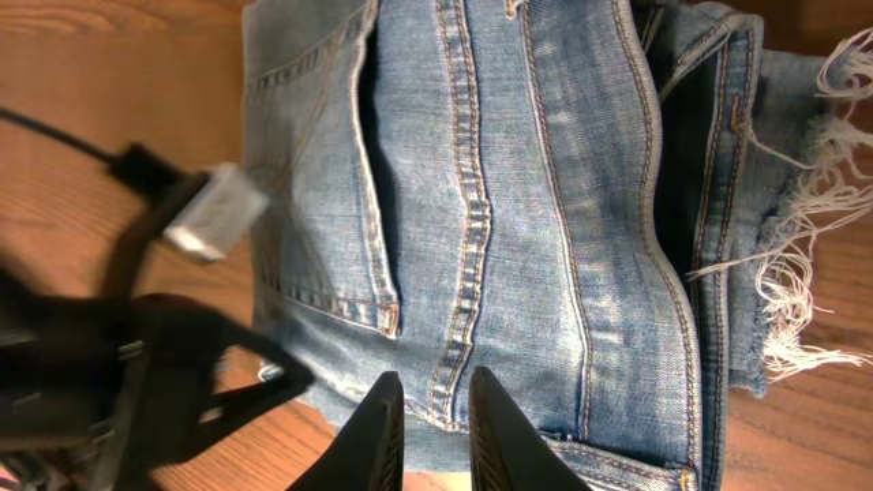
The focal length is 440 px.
Horizontal and vertical move so the jaws point at the jeans seen at (508, 169)? (in cm) Tell me briefly. You'd go 3.5 cm to the right and 1.6 cm up.
Looking down the gripper's axis, how far ahead of the tips is the stitched back pocket seen at (319, 254)? (in cm) Tell me briefly. It's 17.3 cm.
Compute the lateral displacement of the stitched back pocket seen at (319, 254) from the center of the fingertips. (in cm) Tell me briefly. About 7.0 cm to the left, I think.
